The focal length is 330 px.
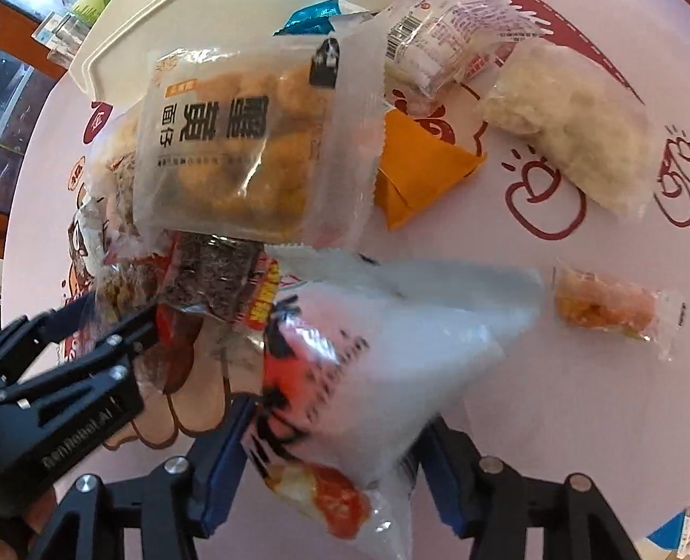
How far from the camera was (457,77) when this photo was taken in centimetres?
13.2

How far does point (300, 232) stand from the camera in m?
0.119

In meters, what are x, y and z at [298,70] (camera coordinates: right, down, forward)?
(-0.015, -0.075, 0.097)

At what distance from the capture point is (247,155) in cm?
10.8

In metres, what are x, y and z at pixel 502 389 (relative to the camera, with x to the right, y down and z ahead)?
(0.066, 0.043, 0.118)

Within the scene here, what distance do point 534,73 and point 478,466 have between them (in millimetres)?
154

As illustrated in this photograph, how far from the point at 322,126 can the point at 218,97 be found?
0.140 feet

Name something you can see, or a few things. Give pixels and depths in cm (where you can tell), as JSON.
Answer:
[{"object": "pale bag", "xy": [570, 126], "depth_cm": 10.4}, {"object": "orange packet", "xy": [416, 174], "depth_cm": 12.5}, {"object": "small clear packet", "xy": [607, 307]}, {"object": "white-and-red bag", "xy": [358, 376], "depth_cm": 7.0}, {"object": "dark seaweed packet", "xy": [214, 275], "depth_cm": 14.0}]

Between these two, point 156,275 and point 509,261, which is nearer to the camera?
point 509,261

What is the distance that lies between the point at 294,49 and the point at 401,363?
0.366ft

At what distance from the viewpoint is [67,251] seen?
219 mm

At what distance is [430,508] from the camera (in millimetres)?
115

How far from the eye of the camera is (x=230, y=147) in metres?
0.107

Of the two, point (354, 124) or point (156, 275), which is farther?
point (156, 275)

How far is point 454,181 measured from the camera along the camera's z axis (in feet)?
0.409

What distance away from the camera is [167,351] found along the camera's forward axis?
0.529 feet

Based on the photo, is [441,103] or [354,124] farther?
[441,103]

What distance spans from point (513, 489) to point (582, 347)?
0.281 feet
